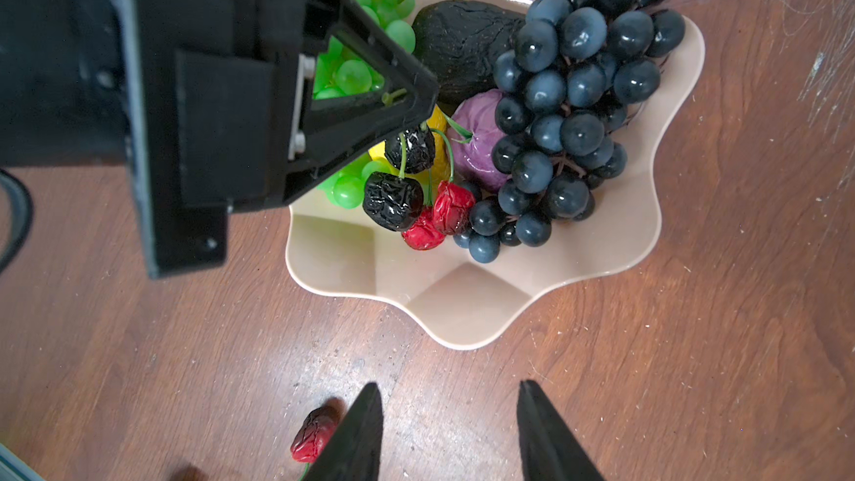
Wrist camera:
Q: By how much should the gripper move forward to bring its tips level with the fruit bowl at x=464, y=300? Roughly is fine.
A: 8 centimetres
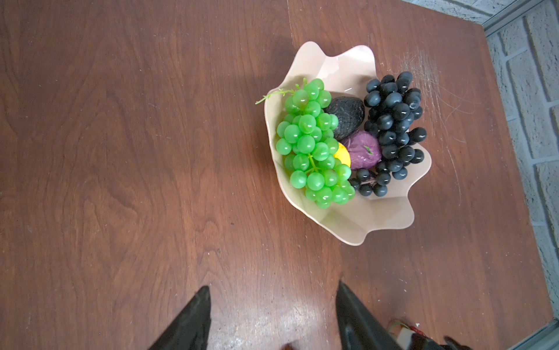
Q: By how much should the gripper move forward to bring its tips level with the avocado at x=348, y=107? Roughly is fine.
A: 21 centimetres
